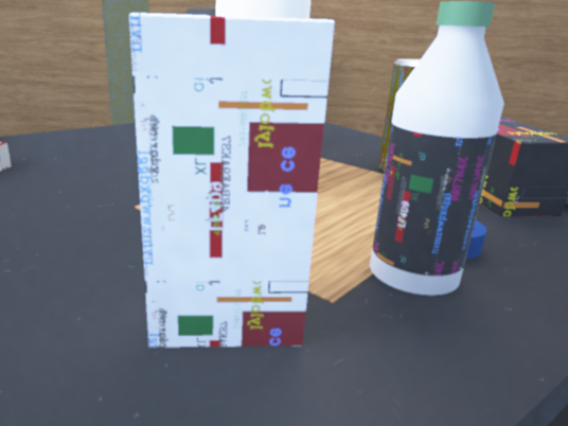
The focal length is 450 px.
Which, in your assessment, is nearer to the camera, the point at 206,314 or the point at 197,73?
the point at 197,73

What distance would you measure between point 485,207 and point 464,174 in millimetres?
227

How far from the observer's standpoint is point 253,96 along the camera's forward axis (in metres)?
0.204

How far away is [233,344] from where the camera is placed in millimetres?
256

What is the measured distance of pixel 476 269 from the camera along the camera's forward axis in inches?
14.37

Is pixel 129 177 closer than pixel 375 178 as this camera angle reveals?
Yes

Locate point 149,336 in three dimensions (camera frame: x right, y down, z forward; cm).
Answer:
(-7.4, 6.8, 24.7)

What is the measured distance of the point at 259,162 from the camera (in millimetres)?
216

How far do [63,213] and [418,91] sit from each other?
12.64 inches

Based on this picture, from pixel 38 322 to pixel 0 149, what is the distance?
0.330 metres

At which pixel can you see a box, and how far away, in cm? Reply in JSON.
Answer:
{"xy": [529, 171], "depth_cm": 45.5}

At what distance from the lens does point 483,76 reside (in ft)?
0.910

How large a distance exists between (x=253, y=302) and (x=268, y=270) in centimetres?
2.1

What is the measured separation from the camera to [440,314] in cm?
30.5

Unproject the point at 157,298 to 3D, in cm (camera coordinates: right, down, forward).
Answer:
(-6.8, 4.6, 23.8)

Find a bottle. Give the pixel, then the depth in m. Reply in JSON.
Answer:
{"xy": [438, 156], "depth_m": 0.286}

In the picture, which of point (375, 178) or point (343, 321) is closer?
point (343, 321)

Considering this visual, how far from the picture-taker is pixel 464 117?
0.276m

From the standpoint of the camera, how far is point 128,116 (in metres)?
2.138
